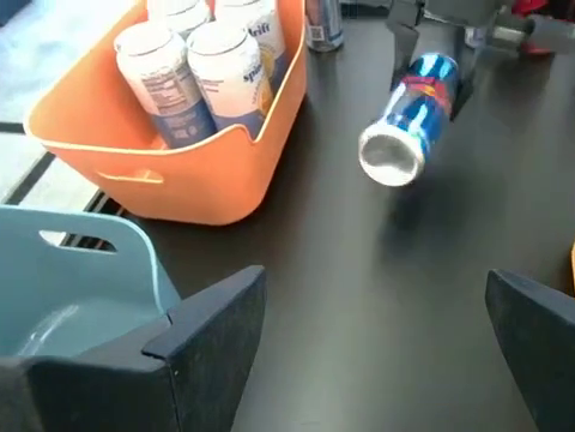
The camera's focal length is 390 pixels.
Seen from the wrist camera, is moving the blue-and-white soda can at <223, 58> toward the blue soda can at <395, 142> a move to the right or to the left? right
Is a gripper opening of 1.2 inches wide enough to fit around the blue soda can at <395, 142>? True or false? false
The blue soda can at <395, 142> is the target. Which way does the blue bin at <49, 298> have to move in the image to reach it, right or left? right
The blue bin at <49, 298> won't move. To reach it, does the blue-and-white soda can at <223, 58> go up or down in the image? down
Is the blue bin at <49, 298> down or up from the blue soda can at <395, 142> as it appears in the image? down
